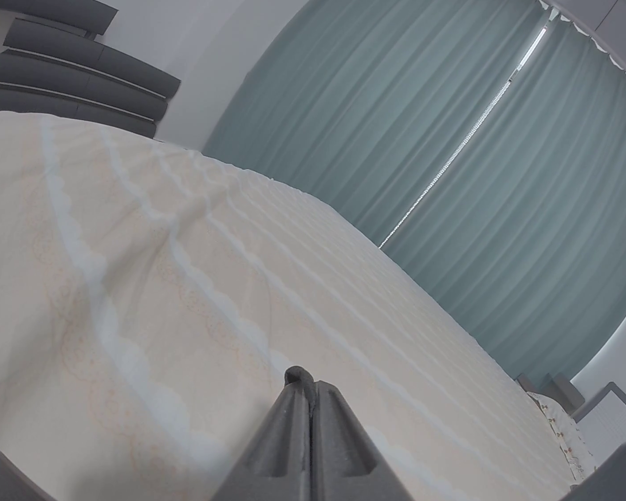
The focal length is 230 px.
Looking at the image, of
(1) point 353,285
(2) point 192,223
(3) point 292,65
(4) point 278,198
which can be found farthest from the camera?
(3) point 292,65

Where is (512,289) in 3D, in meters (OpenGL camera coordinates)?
(1.181, -0.207, -1.087)

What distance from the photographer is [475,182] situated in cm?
113.5

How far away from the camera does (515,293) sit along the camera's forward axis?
1078 mm

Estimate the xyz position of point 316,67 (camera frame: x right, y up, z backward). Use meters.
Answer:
(0.029, 1.326, -1.420)

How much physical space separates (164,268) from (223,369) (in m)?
0.077

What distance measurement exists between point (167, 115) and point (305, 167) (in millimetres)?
1110

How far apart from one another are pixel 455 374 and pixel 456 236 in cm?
108.0

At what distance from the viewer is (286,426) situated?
0.196 ft

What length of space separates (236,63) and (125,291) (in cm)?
206.8

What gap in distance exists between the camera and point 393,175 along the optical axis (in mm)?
1310

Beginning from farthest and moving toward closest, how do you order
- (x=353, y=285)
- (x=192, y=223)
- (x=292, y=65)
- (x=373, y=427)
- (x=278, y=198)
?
1. (x=292, y=65)
2. (x=278, y=198)
3. (x=353, y=285)
4. (x=192, y=223)
5. (x=373, y=427)

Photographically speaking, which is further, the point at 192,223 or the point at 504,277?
the point at 504,277

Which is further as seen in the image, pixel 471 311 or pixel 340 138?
pixel 340 138

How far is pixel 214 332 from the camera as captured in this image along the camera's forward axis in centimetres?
12.3

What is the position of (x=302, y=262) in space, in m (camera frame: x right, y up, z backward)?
(-0.014, -0.016, -0.301)

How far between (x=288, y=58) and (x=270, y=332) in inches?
80.77

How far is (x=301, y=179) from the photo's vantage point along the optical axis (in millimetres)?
1526

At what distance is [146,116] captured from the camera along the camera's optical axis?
1.256 m

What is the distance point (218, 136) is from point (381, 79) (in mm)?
1339

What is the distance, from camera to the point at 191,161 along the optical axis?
13.14 inches

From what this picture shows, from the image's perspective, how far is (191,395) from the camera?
84 mm
